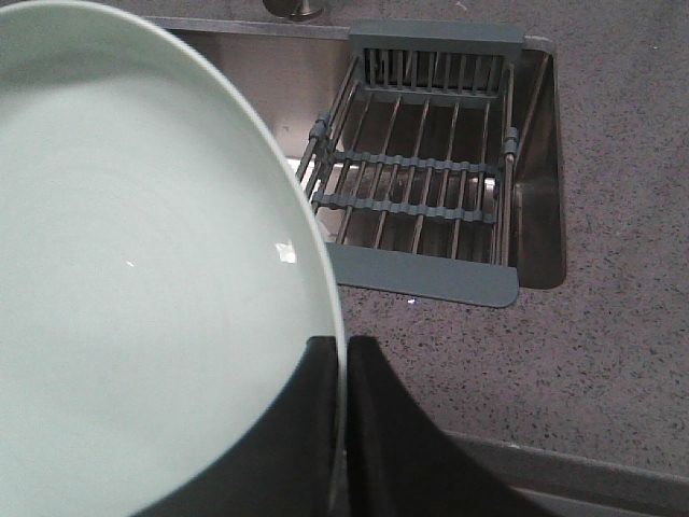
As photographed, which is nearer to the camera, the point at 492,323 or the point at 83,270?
the point at 83,270

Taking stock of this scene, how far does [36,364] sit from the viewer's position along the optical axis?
165mm

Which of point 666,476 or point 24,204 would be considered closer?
point 24,204

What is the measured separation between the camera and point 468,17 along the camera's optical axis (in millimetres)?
626

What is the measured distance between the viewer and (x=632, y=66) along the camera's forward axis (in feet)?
1.745

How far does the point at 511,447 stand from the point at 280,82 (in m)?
0.541

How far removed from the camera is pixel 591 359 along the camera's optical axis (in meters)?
0.320

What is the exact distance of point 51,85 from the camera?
16.7cm

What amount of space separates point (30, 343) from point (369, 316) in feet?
0.717

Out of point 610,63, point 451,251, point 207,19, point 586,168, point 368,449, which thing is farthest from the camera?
point 207,19

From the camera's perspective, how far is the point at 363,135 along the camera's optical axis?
621 mm

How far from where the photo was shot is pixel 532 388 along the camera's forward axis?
31.0cm

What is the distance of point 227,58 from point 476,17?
0.311 meters

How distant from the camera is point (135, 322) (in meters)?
0.163

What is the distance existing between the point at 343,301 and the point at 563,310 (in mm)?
142

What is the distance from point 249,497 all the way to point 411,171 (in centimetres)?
51.6

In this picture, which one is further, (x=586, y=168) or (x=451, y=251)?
(x=451, y=251)

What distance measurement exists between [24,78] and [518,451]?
28.2 centimetres

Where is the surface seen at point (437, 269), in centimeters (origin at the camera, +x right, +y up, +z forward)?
(6.6, -2.0, 37.1)

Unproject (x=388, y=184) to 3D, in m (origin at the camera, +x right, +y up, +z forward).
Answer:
(0.047, 0.060, 0.561)

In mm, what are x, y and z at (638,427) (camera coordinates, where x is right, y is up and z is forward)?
(160, -101, 291)

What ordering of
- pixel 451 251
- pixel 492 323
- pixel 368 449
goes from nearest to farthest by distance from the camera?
1. pixel 368 449
2. pixel 492 323
3. pixel 451 251

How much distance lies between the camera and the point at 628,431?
290 mm
